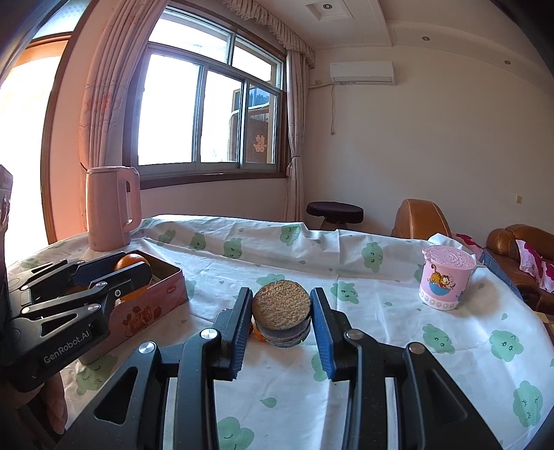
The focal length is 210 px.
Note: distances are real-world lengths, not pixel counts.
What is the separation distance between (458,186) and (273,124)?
222.5cm

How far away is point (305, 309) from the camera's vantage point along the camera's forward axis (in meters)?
0.109

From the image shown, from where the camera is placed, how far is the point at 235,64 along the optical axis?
1.544 m

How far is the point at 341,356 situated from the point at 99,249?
600 mm

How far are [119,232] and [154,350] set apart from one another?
53.6cm

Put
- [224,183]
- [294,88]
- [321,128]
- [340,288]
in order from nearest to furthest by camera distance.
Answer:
[340,288], [224,183], [294,88], [321,128]

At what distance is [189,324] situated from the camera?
23.9 centimetres

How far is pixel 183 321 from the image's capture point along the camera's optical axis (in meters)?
0.241

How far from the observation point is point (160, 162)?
1252 mm

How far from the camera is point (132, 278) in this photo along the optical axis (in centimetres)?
12.6

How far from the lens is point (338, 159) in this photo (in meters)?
2.357

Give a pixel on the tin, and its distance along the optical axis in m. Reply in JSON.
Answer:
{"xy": [152, 301], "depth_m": 0.229}

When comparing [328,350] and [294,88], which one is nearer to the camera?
[328,350]

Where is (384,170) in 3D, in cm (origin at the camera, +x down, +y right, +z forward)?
(-76.4, 118.4, 211.3)

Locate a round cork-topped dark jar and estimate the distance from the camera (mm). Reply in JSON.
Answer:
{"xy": [281, 313], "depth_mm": 109}

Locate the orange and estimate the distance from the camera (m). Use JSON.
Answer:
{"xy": [130, 261], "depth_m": 0.142}

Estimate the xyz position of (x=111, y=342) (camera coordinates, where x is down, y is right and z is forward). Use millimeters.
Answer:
(120, -195, 166)

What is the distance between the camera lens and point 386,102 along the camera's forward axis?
6.085 feet

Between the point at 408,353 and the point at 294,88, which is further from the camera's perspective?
the point at 294,88

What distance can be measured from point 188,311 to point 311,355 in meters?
0.173
